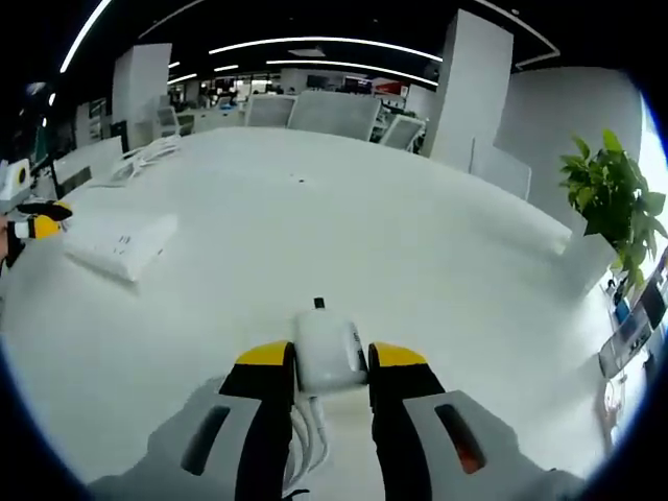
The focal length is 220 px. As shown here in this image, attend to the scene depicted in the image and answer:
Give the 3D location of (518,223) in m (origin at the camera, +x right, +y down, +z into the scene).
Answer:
(0.483, -0.067, 0.423)

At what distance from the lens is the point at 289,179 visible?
0.364 metres

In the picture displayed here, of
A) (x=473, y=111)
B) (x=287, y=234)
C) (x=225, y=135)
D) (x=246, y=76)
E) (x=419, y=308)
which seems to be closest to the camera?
(x=419, y=308)

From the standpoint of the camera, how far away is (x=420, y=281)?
211 millimetres

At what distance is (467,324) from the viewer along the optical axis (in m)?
0.172

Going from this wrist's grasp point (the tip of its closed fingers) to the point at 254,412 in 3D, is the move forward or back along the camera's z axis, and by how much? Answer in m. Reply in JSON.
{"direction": "back", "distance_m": 0.073}

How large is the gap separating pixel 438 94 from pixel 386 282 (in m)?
2.724

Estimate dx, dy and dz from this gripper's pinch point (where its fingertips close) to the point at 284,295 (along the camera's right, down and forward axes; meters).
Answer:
(-0.051, -0.018, 0.047)

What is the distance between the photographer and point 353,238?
250 mm

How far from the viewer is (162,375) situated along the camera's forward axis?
99 millimetres

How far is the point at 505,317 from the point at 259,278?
0.260 meters

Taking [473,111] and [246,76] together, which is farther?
[246,76]

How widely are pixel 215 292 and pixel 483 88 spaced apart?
9.006ft

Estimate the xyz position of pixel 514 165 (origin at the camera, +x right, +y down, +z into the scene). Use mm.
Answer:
(956, -444, 809)

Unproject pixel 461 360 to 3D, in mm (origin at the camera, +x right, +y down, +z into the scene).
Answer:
(105, 91, 141)

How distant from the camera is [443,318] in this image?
0.575 feet

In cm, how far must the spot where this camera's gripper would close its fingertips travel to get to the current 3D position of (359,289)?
7.0

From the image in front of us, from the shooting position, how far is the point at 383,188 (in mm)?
393

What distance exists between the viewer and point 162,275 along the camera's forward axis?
0.533ft

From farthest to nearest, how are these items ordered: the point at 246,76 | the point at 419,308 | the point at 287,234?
1. the point at 246,76
2. the point at 287,234
3. the point at 419,308

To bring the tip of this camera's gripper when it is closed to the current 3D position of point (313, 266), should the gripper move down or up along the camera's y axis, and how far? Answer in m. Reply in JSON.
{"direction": "up", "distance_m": 0.039}

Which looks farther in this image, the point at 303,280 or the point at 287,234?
the point at 287,234

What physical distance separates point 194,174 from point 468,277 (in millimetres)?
479

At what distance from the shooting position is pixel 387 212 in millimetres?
316

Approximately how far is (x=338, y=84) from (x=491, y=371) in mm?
5075

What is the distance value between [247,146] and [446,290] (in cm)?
58.7

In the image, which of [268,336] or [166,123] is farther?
[166,123]
